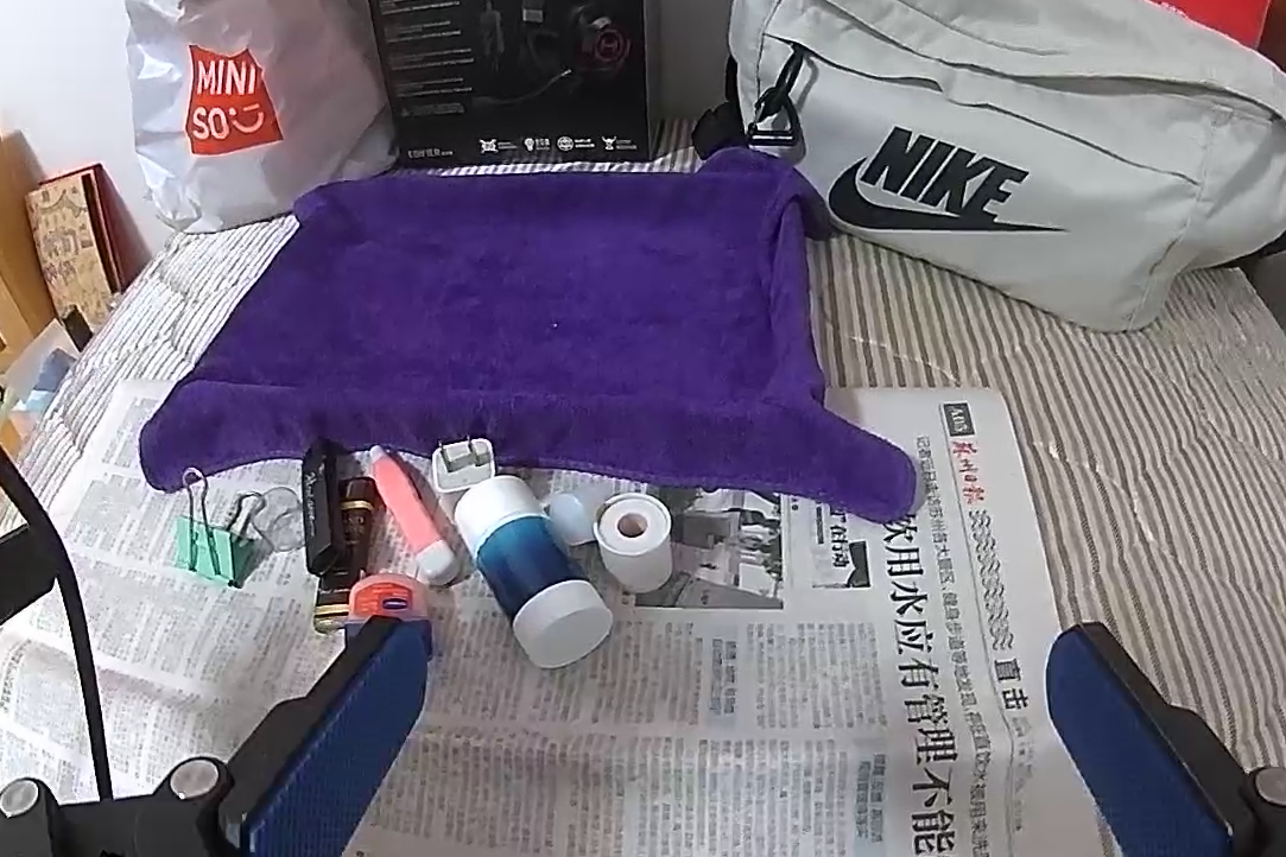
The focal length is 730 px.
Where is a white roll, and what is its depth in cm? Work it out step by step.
Position in the image: (633, 527)
Edge pixels: (631, 494), (636, 592)
Size in the image = sqrt((636 - 631)^2 + (592 - 494)^2) = 98 px
Actual size ≈ 4.0 cm
Depth = focal length * actual size / size in the image = 730 * 4.0 / 98 = 29.8 cm
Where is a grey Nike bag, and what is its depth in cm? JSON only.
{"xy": [995, 114], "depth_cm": 36.8}
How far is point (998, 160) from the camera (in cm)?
36.8
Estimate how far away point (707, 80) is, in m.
0.574
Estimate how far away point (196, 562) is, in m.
0.277
